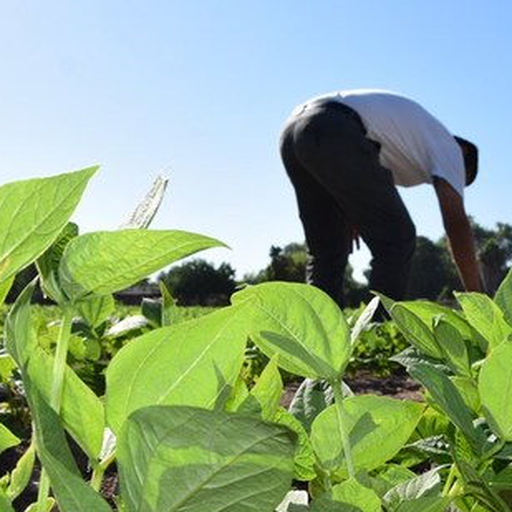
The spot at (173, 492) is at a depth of 1.39 metres.
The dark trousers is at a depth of 3.85 metres.
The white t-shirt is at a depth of 4.20 metres.
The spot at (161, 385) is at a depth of 1.44 metres.
